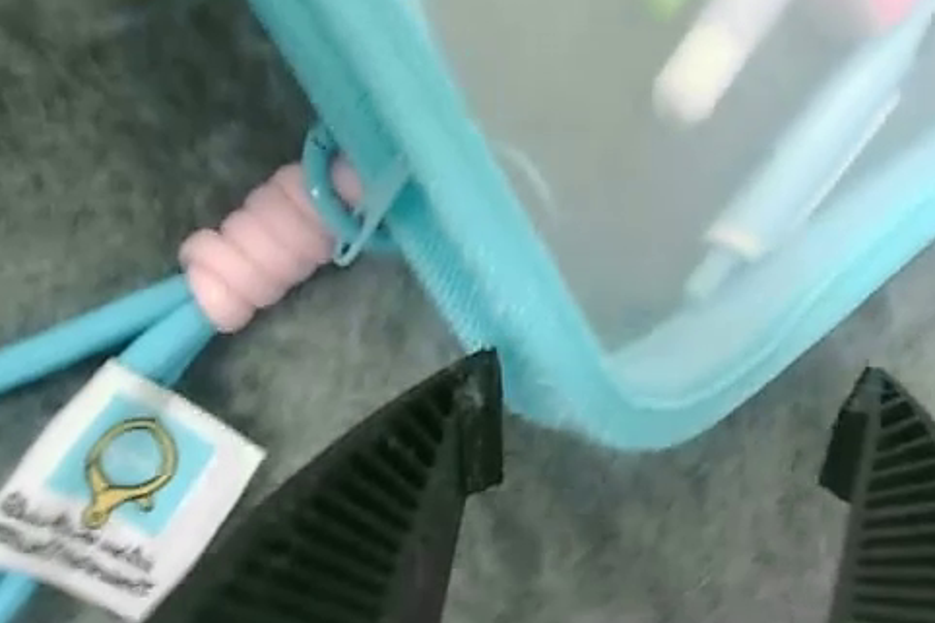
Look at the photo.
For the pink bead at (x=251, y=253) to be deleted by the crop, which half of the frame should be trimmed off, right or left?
Left

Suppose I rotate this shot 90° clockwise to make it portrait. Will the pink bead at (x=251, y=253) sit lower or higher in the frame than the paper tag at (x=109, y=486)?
Lower

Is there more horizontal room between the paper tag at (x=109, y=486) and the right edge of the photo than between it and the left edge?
Yes

